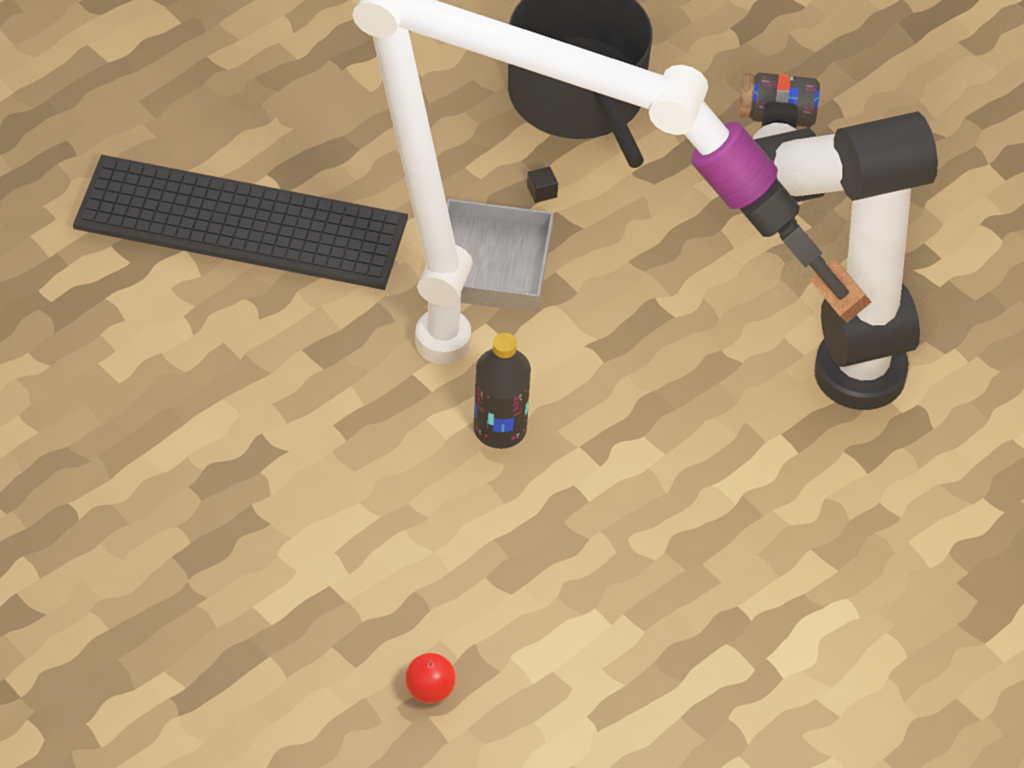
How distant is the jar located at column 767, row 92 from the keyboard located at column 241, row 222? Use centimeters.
about 73 centimeters

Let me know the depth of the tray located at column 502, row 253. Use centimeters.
about 427 centimeters

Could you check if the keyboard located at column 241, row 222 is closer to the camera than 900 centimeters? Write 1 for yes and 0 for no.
1

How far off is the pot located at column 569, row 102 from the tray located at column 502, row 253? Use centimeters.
about 24 centimeters

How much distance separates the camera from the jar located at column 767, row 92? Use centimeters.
about 421 centimeters

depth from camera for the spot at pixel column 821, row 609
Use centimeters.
about 395 centimeters

